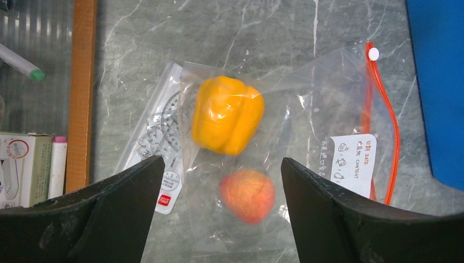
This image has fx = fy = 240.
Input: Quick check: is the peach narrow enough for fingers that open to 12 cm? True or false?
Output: True.
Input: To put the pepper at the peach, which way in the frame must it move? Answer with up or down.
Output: Down.
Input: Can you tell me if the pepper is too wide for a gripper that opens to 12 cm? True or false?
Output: False.
